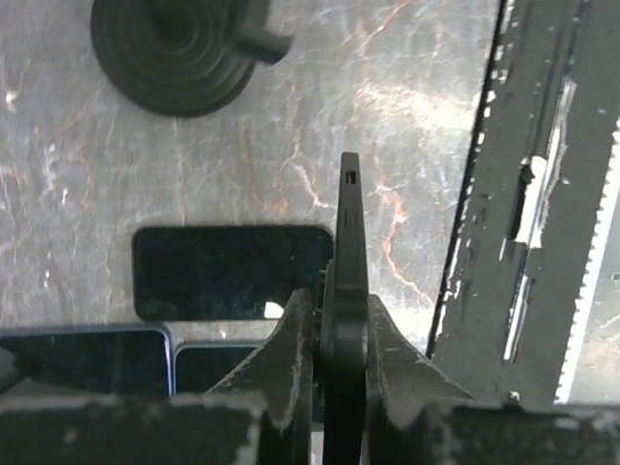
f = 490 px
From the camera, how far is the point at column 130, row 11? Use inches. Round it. 13 inches from the camera.
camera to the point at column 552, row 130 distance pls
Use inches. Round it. The camera is 15 inches from the point at column 552, row 130.
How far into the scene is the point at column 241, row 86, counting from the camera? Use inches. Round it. That's 14 inches.
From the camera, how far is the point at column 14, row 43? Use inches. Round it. Close to 14 inches.
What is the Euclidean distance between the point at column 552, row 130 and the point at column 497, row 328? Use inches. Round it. Best guess: 7 inches.
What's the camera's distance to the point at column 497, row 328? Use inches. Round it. Close to 15 inches.
